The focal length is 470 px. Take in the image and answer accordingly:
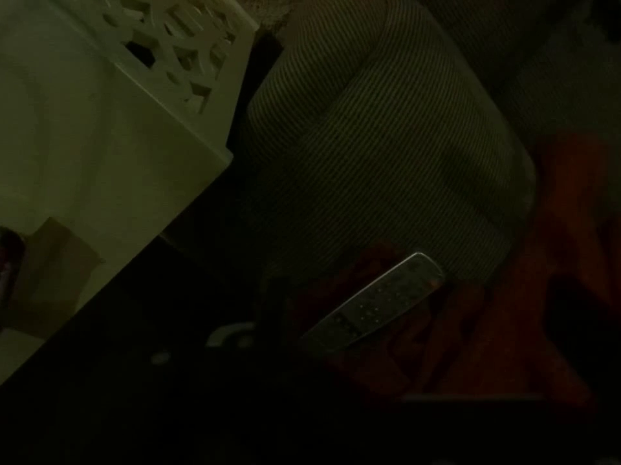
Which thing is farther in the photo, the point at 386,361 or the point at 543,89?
the point at 543,89

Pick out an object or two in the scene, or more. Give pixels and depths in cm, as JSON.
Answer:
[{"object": "remote control", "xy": [375, 301], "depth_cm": 45.1}]

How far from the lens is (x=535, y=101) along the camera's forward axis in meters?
0.669

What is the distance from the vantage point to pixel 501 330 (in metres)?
0.470

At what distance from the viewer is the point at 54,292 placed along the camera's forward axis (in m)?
0.387

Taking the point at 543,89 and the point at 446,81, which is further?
the point at 543,89

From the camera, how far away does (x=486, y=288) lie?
485 millimetres

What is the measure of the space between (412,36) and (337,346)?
33.1 cm

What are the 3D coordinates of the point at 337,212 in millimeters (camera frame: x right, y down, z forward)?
(25, -19, 442)

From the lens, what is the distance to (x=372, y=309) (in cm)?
45.5

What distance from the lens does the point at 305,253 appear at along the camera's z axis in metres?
0.459

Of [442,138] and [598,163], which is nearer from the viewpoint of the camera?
[442,138]

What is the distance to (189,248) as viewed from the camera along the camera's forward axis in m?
0.498

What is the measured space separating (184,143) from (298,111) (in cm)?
15.3

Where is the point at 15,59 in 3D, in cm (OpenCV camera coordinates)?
(-17.7, -10.4, 29.5)

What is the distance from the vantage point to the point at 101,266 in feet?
1.234

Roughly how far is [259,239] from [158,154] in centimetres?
15.6

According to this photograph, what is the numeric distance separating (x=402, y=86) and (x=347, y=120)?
0.229ft
